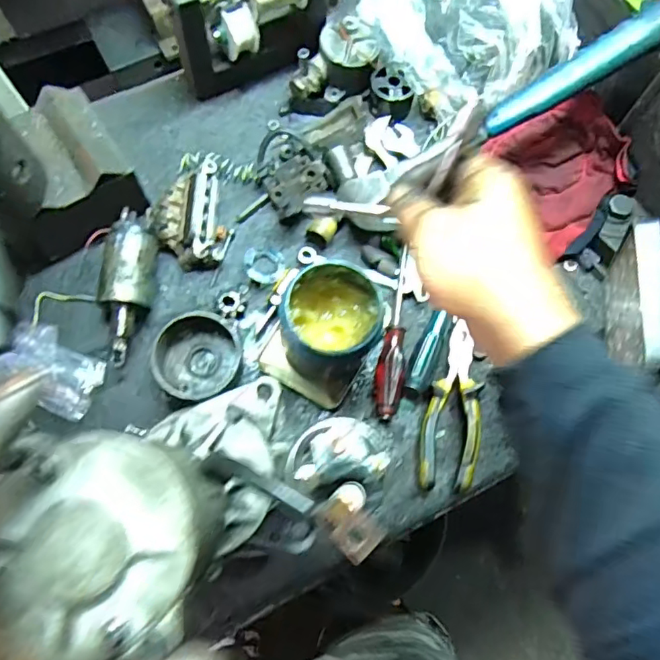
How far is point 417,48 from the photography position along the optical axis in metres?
0.59

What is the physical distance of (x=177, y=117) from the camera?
0.61 m

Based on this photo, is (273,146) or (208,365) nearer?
(208,365)

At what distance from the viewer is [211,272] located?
55.7cm

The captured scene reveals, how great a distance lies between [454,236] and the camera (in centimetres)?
28.1

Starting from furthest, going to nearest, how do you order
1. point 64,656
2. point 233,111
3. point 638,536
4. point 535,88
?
point 233,111, point 535,88, point 638,536, point 64,656

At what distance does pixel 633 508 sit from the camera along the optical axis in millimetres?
232

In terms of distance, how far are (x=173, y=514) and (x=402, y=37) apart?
0.57 meters

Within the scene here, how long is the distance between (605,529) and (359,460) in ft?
0.37

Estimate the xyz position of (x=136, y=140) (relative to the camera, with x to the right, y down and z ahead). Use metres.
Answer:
(-0.220, -0.215, 0.601)

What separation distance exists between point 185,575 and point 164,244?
421 millimetres

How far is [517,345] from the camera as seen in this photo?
0.843ft

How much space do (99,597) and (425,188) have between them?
27.3cm

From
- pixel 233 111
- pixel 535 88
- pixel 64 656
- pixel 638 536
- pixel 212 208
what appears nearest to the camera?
pixel 64 656

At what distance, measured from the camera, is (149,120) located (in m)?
0.61

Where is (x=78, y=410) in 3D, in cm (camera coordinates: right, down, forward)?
(-23.6, 7.6, 49.7)

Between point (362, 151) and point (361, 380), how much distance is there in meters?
0.26

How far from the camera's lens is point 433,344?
1.686 feet

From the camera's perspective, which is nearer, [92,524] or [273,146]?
[92,524]

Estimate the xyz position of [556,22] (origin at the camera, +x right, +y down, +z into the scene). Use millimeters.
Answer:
(232, -316, 545)

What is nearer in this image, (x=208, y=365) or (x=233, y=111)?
(x=208, y=365)

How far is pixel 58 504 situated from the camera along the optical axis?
189mm
